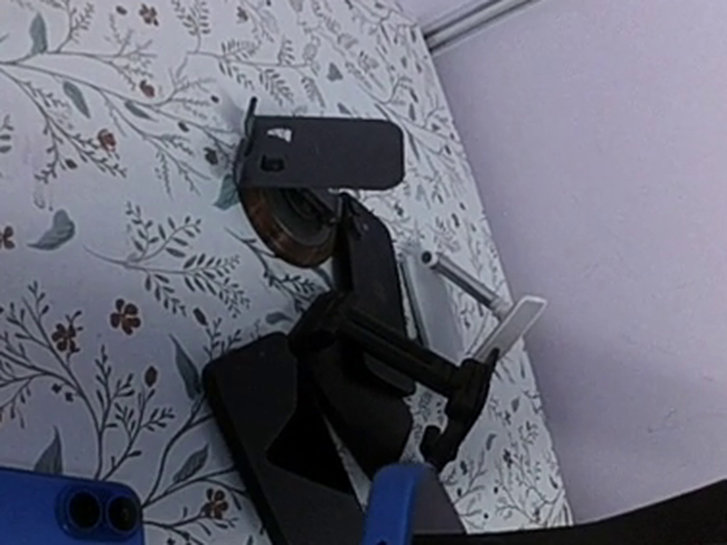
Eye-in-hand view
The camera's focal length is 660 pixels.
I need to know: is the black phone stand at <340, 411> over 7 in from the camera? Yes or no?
Yes.
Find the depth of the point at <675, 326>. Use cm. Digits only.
68.7
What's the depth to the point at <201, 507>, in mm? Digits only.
280
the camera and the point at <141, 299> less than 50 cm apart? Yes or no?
Yes.
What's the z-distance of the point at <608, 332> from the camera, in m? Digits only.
0.727
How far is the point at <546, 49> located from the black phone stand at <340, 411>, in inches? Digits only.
24.1
